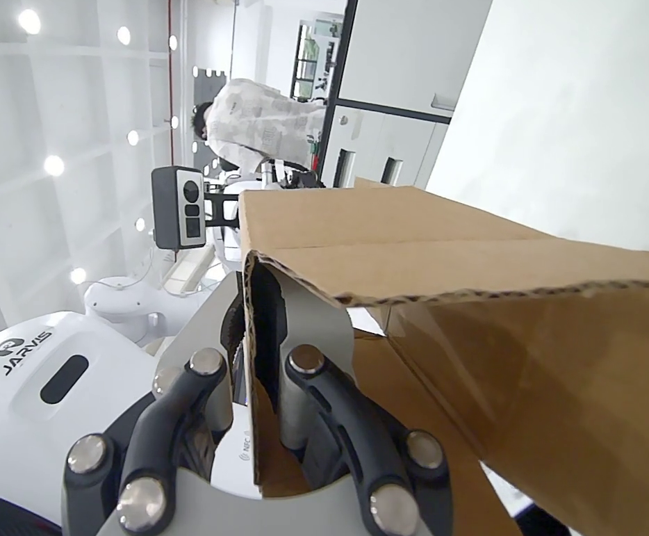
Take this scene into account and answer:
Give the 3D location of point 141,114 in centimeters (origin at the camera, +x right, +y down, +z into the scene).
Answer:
(-343.5, -287.6, 586.7)

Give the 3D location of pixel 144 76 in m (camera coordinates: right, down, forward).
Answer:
(-3.360, -3.594, 5.858)

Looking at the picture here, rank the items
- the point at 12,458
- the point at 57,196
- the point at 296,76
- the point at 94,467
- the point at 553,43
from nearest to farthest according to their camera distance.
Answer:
the point at 94,467, the point at 12,458, the point at 553,43, the point at 57,196, the point at 296,76

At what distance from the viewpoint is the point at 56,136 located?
4188 millimetres

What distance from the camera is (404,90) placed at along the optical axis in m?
0.915

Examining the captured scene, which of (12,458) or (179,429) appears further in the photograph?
(12,458)

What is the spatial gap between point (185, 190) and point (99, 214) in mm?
5944

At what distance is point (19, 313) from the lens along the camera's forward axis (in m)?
3.666

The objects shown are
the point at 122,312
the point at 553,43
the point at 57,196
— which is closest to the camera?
the point at 553,43

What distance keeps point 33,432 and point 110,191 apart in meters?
6.115

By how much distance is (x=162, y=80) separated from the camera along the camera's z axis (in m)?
6.380

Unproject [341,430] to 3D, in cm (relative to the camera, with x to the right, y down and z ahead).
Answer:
(0.3, 3.5, 7.1)

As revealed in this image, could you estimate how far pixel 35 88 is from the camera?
3.836 meters

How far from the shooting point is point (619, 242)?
264 millimetres

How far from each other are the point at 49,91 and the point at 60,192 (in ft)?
4.463

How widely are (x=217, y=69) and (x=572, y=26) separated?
7757mm

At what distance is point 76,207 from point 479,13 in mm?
5522

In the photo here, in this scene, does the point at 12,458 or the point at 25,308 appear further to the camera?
the point at 25,308

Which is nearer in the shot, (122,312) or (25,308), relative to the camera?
(122,312)

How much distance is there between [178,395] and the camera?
0.074 metres

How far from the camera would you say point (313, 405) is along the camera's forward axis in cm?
7.8

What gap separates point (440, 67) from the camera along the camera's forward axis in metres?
0.886

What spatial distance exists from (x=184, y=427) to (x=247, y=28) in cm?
781.1
